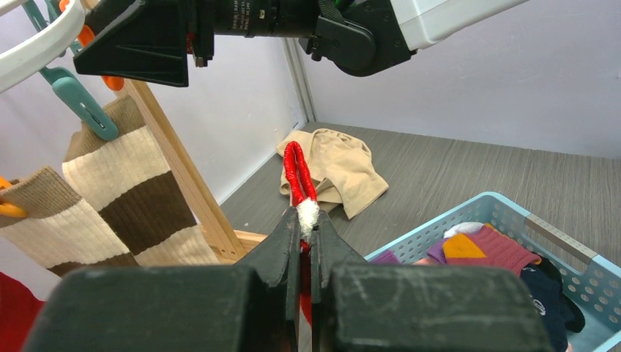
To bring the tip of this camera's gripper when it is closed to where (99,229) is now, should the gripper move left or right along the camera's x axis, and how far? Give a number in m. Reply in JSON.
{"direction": "left", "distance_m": 0.140}

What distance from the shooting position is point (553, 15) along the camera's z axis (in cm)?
50.7

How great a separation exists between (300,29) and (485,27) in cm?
45.4

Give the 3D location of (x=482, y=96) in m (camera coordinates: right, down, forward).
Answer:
(0.353, -0.167, 0.645)

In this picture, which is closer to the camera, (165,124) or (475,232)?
(165,124)

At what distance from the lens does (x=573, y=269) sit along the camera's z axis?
37.7cm

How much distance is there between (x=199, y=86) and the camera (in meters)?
0.655

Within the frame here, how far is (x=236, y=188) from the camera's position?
29.99 inches

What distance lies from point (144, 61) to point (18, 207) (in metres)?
0.131

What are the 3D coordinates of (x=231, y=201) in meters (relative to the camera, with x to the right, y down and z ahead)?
(-0.182, 0.053, 0.728)

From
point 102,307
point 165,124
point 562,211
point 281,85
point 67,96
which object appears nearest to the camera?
point 102,307

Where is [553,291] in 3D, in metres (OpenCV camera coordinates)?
(0.264, 0.123, 0.339)

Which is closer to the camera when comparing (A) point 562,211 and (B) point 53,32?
(B) point 53,32

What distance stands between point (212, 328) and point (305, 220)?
0.093 meters

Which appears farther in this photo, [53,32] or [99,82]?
[99,82]

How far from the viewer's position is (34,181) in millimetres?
182

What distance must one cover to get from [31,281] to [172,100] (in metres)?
0.378

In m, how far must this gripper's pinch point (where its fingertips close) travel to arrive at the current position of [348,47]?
0.173

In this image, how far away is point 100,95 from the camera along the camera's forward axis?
52.1 centimetres

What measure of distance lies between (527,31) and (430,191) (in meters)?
0.320

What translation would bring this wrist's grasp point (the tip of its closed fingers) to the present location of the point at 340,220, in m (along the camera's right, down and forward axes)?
(0.061, 0.062, 0.451)

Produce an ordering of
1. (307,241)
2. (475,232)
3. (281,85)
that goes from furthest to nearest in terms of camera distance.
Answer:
1. (281,85)
2. (475,232)
3. (307,241)

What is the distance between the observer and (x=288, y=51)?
32.87 inches

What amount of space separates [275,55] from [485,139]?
0.541 metres

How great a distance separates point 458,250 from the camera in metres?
0.391

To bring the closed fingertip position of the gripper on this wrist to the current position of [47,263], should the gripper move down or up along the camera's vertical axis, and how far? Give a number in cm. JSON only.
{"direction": "down", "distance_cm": 3.9}

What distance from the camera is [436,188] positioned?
605 mm
